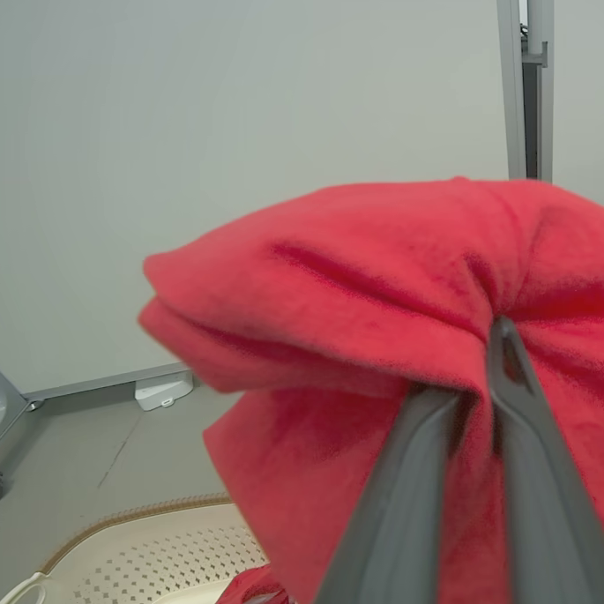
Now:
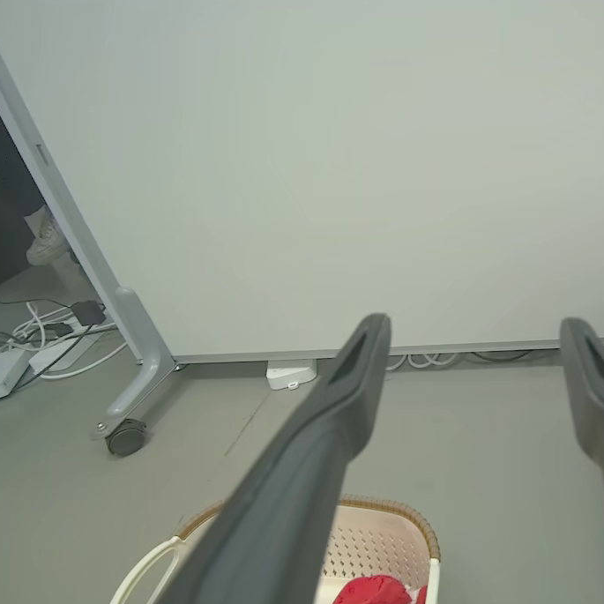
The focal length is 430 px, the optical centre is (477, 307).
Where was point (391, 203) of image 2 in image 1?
[235, 195]
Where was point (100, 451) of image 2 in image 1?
out of view
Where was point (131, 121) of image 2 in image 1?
out of view
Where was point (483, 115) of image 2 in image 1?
[314, 97]
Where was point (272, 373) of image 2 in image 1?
[141, 393]
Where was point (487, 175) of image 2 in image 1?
[330, 158]
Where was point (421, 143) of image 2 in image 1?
[254, 130]
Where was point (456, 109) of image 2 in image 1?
[284, 93]
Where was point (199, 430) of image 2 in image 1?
[65, 468]
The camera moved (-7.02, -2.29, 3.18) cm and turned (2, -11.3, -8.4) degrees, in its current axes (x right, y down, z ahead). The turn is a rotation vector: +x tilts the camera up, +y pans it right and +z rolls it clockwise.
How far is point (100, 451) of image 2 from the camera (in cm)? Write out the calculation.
In image 1: out of view, so can't triangulate
Depth ≈ 76.4 cm
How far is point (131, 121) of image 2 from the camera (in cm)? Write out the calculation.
In image 1: out of view, so can't triangulate
Depth ≈ 61.6 cm
